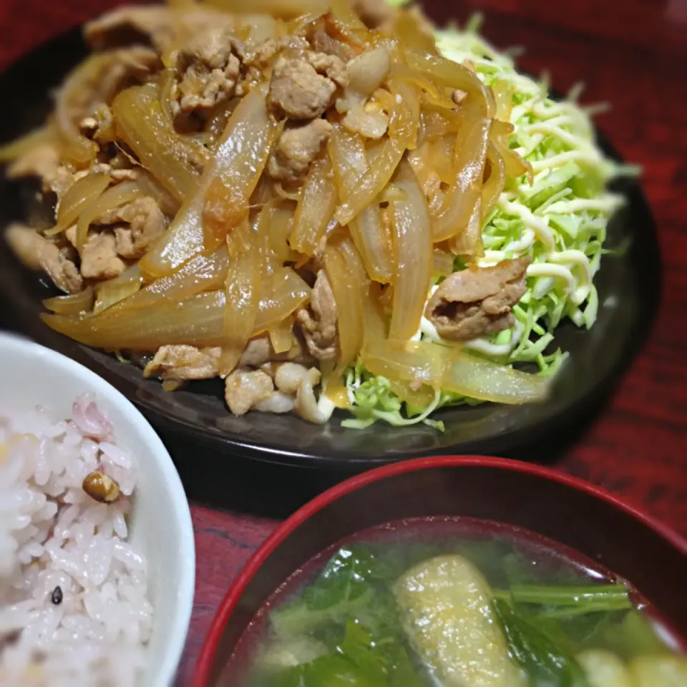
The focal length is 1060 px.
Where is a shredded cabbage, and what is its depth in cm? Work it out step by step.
Location: (522, 230)
Edges: (442, 428), (574, 90)
Span in the image = sqrt((574 - 442)^2 + (428 - 90)^2) = 363 px
Actual span ≈ 10.5 cm
Distance = focal length * actual span / span in the image = 1060 * 10.5 / 363 = 30.7 cm
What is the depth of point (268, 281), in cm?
27.3
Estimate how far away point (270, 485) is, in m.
0.262
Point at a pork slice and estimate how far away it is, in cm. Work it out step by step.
Location: (478, 300)
Edges: (434, 325), (530, 261)
Span in the image = sqrt((530 - 434)^2 + (325 - 261)^2) = 115 px
Actual span ≈ 3.0 cm
Distance = focal length * actual span / span in the image = 1060 * 3.0 / 115 = 27.7 cm
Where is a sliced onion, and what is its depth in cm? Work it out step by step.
Location: (179, 318)
Edges: (48, 325), (308, 297)
Span in the image = sqrt((308 - 48)^2 + (325 - 297)^2) = 262 px
Actual span ≈ 6.7 cm
Distance = focal length * actual span / span in the image = 1060 * 6.7 / 262 = 27.1 cm
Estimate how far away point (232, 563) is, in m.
0.251
